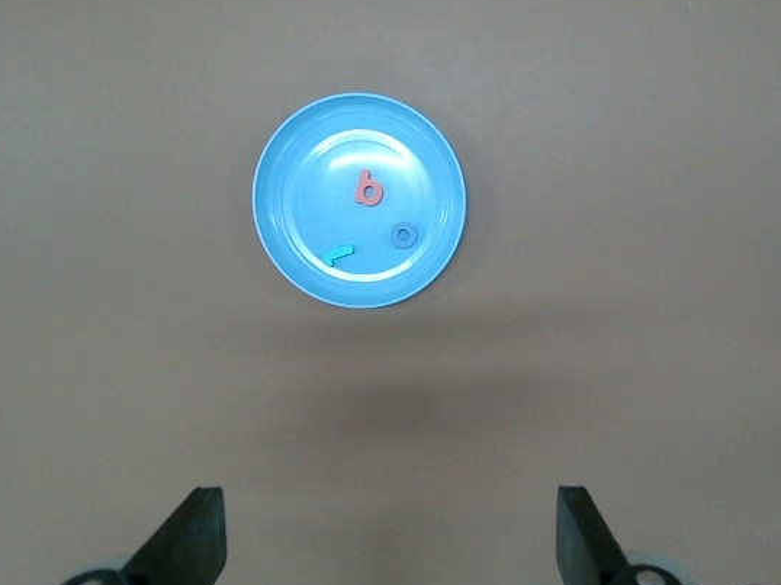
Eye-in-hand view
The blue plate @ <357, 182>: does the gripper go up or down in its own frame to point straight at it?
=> Up
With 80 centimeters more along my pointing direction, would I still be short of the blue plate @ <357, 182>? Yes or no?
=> No
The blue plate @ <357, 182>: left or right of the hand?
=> left
